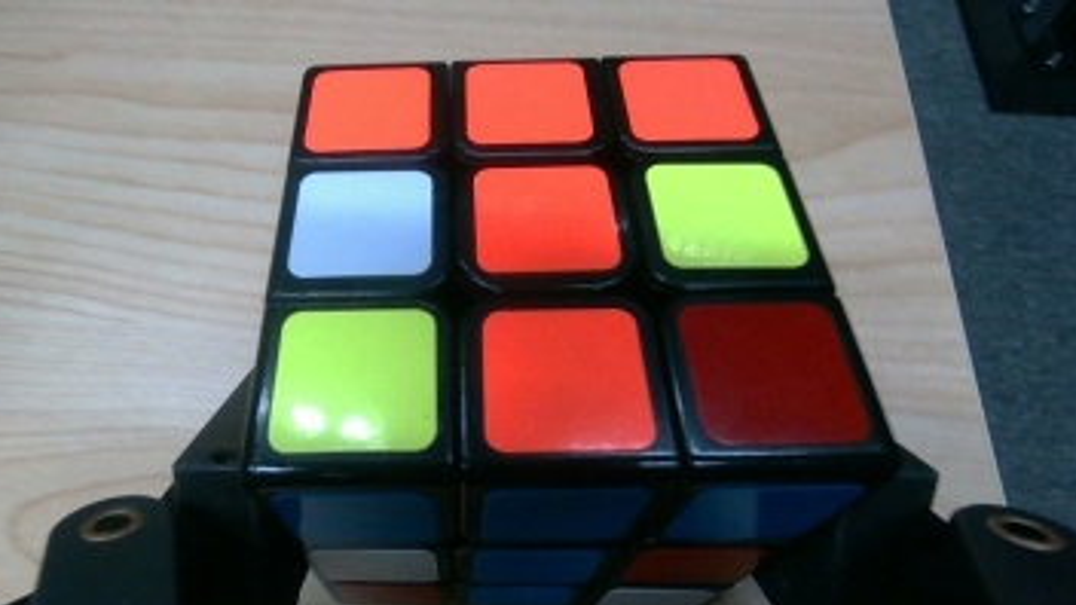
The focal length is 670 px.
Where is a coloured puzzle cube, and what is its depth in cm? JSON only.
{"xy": [567, 417], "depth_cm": 5.0}
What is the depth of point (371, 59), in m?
0.180
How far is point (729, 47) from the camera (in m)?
0.171
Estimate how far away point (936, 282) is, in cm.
13.2
